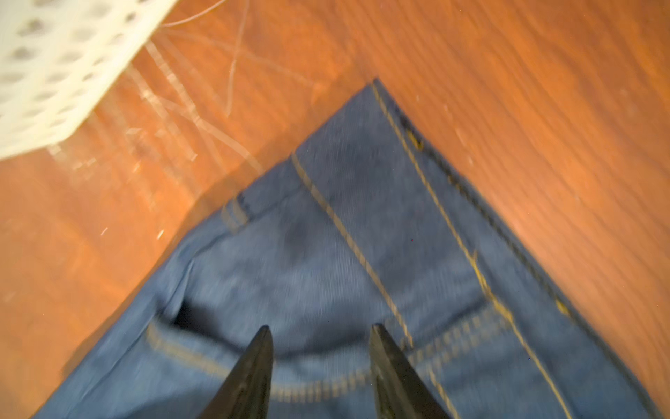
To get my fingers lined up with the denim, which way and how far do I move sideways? 18 millimeters to the right to line up with the denim.
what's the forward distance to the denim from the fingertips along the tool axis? The denim: 28 millimeters.
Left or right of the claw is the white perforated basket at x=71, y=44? Should be left.
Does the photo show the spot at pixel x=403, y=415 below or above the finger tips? The spot at pixel x=403, y=415 appears below the finger tips in the photo.
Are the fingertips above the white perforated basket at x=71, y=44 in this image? No.
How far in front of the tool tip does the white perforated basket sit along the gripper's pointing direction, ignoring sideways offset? 42 millimeters forward.
